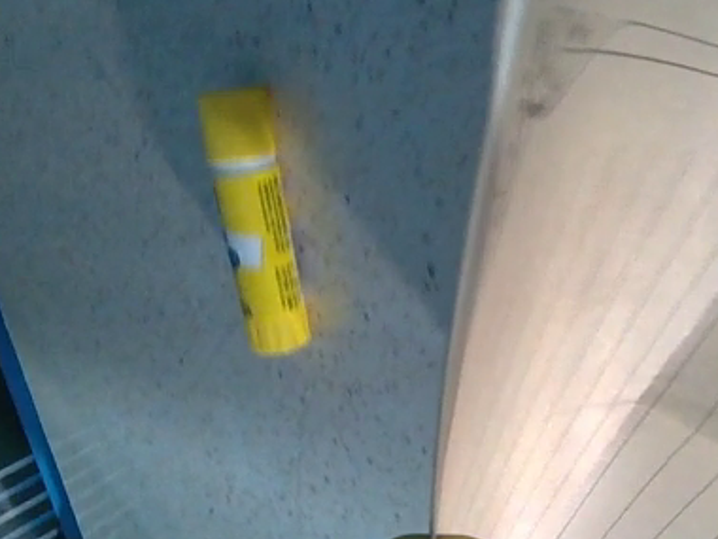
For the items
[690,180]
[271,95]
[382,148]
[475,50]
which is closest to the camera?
[690,180]

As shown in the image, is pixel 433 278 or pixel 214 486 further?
pixel 214 486

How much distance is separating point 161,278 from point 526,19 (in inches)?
9.60

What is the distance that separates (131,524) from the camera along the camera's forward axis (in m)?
0.519

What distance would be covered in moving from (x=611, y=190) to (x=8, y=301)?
0.460 metres

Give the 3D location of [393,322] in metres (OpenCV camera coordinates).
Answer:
(0.013, 0.020, 0.275)

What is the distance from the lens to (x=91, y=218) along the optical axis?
405 mm

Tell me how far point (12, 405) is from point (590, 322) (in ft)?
1.851

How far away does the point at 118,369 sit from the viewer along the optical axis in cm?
44.6

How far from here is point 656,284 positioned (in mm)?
172

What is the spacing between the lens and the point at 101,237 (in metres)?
0.404

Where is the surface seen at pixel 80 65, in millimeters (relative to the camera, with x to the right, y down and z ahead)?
(-129, -95, 360)

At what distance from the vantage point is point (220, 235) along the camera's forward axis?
13.03 inches

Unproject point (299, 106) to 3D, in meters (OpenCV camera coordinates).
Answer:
(-0.021, -0.058, 0.271)

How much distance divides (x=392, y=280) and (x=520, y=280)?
3.09 inches

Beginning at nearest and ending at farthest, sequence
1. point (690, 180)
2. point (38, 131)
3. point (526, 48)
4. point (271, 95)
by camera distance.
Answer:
point (690, 180) → point (526, 48) → point (271, 95) → point (38, 131)

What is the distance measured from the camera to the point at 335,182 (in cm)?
27.2

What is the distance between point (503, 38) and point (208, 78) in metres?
0.140

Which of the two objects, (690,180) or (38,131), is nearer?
(690,180)

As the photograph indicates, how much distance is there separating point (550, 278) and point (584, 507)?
0.221ft

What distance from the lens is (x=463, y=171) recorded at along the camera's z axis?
0.231 metres

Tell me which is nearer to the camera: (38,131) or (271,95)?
(271,95)

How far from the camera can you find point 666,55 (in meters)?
0.163
